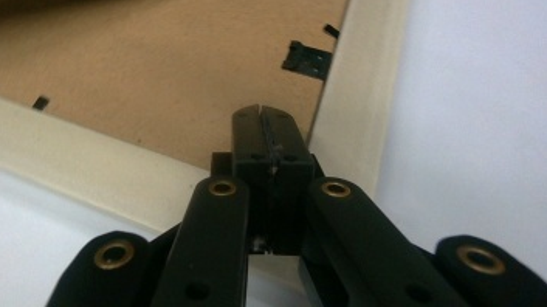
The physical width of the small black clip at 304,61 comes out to 1.8 centimeters.
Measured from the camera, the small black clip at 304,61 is 13.9 centimeters away.
